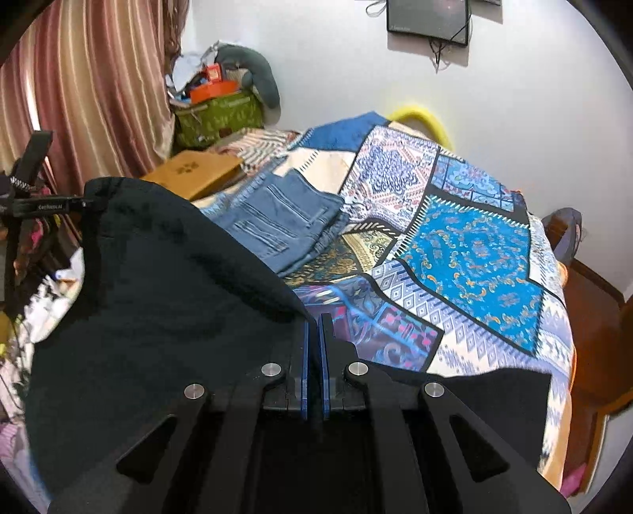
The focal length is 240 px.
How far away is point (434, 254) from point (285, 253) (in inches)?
8.24

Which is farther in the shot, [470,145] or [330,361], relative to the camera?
[470,145]

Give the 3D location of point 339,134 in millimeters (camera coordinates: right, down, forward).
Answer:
(76, -324, 550)

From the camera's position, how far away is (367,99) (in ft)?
3.616

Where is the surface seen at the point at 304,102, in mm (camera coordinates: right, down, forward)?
(-29, -1001, 1284)

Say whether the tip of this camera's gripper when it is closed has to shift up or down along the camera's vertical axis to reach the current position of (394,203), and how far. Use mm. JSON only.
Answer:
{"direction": "up", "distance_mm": 150}

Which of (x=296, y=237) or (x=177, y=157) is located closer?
(x=296, y=237)

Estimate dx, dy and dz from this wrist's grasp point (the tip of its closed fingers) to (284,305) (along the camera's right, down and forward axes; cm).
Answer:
(-1.6, -1.1, 1.6)

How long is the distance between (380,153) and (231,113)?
1163 millimetres

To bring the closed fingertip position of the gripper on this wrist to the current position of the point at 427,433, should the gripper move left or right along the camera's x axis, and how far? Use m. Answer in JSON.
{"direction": "right", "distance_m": 0.033}

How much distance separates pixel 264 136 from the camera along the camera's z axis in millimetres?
881

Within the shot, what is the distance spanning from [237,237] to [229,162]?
16.50 inches

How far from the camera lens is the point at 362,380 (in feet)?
0.228

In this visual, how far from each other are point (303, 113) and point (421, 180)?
122.2cm

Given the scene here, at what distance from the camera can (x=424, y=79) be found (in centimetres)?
86.1

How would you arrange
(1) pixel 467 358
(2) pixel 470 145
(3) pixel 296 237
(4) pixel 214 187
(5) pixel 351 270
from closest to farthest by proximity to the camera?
(1) pixel 467 358 → (5) pixel 351 270 → (3) pixel 296 237 → (4) pixel 214 187 → (2) pixel 470 145

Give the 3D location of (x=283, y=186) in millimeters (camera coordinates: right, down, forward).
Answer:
(-50, -145, 445)

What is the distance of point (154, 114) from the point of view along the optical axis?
1.126 meters

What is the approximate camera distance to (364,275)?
9.78 inches

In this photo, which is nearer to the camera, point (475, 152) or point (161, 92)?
point (475, 152)

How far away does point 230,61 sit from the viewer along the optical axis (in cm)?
104.5

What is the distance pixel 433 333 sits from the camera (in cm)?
22.2

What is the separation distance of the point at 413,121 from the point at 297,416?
1382 mm

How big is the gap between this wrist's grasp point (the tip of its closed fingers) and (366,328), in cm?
11.9

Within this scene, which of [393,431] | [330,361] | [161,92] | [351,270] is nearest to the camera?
[393,431]

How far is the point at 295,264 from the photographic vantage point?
33.7 centimetres
